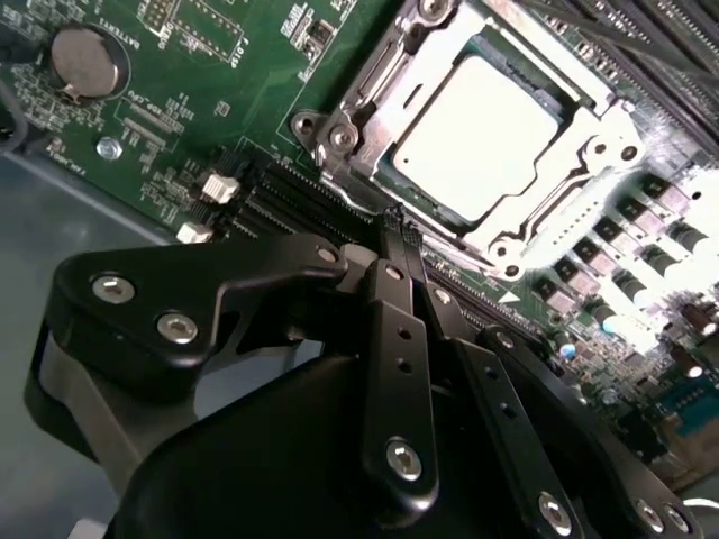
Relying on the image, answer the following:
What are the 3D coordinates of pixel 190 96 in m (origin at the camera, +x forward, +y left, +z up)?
(0.146, 0.055, 0.057)

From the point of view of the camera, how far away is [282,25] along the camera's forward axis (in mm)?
135

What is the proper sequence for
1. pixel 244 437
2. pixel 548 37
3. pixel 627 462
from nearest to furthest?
pixel 244 437, pixel 627 462, pixel 548 37

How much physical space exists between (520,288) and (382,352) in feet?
0.36

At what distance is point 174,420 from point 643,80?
15.9 cm

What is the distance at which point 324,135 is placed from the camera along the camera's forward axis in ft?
0.48

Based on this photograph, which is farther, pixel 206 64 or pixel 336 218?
pixel 336 218

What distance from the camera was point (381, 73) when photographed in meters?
0.13

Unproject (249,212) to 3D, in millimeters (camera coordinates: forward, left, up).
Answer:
(160, 39, 20)

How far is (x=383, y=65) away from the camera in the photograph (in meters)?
0.13

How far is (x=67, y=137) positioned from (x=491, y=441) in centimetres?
16.5

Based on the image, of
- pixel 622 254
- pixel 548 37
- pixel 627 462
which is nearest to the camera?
pixel 627 462

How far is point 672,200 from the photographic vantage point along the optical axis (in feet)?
0.49

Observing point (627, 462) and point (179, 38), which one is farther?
point (179, 38)

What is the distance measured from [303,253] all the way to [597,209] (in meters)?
0.11

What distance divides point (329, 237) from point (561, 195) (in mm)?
84

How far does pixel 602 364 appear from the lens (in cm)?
19.4

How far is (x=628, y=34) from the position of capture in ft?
0.43

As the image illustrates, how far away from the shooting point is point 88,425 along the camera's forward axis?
6.9 centimetres

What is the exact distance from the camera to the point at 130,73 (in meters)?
0.14

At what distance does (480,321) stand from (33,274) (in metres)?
0.18

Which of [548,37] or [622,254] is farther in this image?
[622,254]

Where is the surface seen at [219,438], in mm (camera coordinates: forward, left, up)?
(62, 19, -24)
